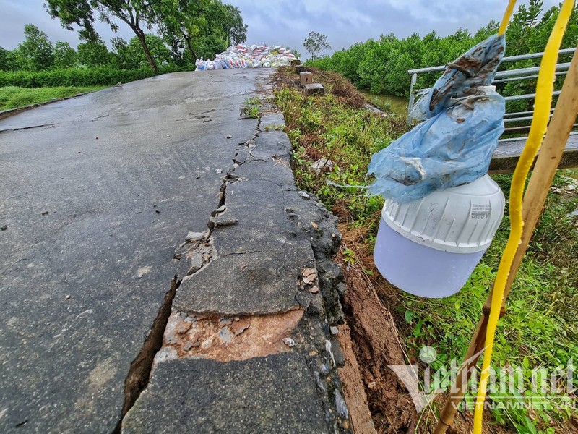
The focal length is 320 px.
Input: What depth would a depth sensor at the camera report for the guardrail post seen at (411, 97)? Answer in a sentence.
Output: The camera is separated from the guardrail post seen at (411, 97) by 4.21 m.
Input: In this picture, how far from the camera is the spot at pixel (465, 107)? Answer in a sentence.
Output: From the viewpoint of this photo, the spot at pixel (465, 107) is 1.93 m away.
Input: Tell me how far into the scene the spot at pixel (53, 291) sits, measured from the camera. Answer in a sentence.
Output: Along the camera's viewing axis, the spot at pixel (53, 291) is 1.95 m out.
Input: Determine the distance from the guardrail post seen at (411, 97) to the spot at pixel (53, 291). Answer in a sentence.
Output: The distance separating the guardrail post seen at (411, 97) and the spot at pixel (53, 291) is roughly 4.28 m.
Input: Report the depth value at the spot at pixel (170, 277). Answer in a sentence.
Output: Along the camera's viewing axis, the spot at pixel (170, 277) is 1.98 m out.
